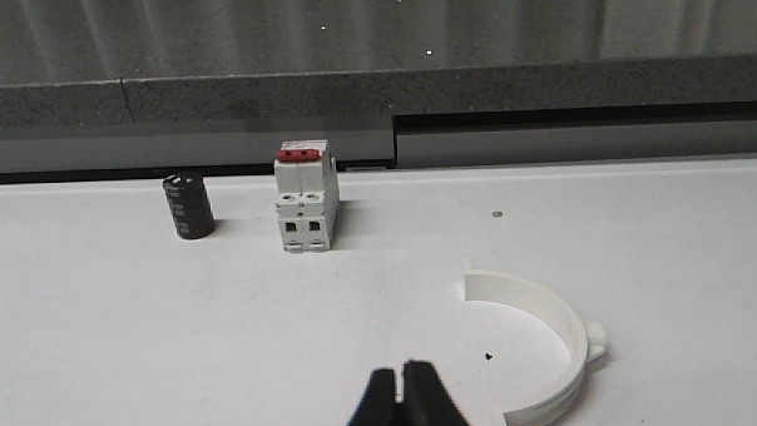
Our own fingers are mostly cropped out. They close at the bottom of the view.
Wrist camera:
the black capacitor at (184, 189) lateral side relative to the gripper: left
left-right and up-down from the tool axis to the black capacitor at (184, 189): 0.165 m left, 0.054 m down
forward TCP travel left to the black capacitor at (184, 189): 0.352 m
